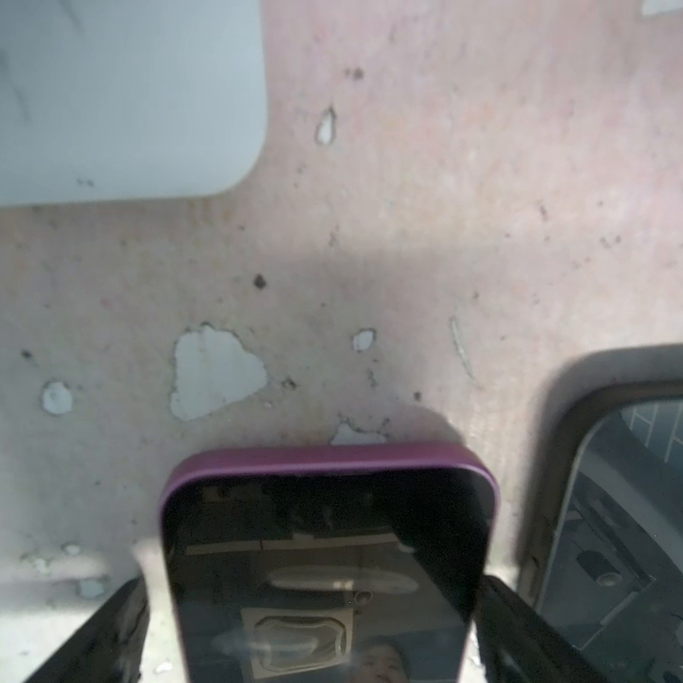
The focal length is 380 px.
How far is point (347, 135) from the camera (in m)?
0.063
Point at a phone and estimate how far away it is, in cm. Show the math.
Position in the image: (325, 548)
Opposite edges: (166, 563), (484, 563)
Apparent size = 484 - 166 = 318 px
Real size ≈ 7.0 cm
Distance = focal length · real size / apparent size = 380 · 7.0 / 318 = 8.4 cm
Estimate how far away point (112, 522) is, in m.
0.086
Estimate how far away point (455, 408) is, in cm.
8.3
